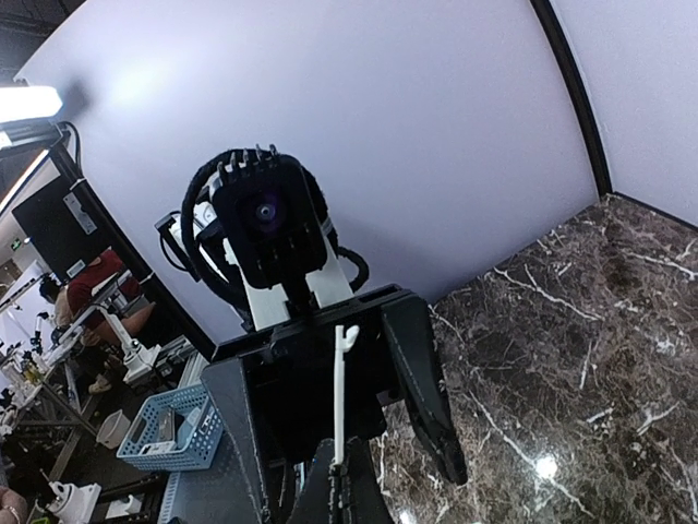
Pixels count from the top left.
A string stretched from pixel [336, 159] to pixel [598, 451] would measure 62.8 cm.
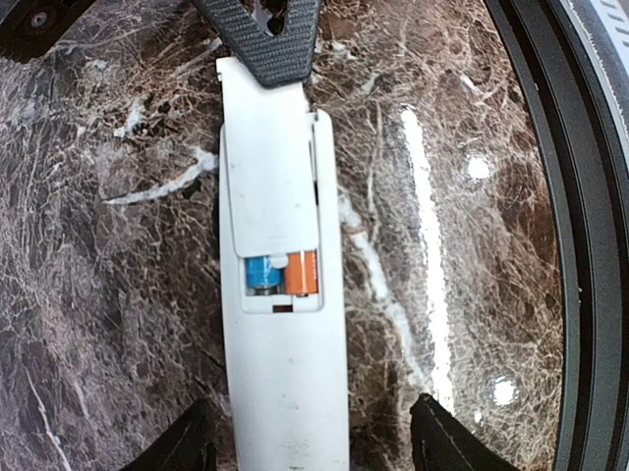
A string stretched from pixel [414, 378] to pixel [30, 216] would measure 18.1 cm.
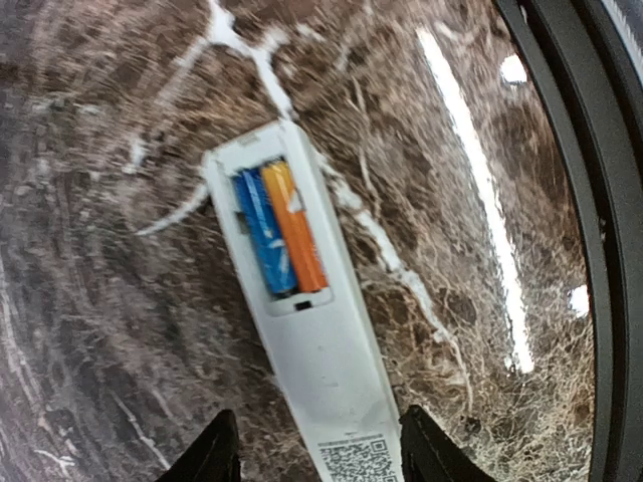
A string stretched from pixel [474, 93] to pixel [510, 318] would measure 8.6 cm.
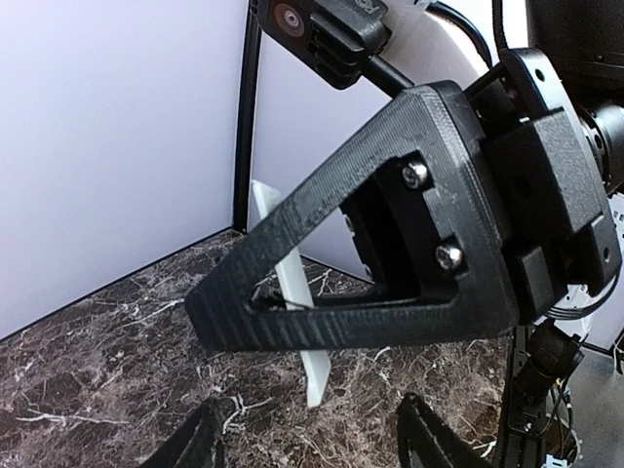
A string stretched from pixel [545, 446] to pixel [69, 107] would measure 90.8 cm.
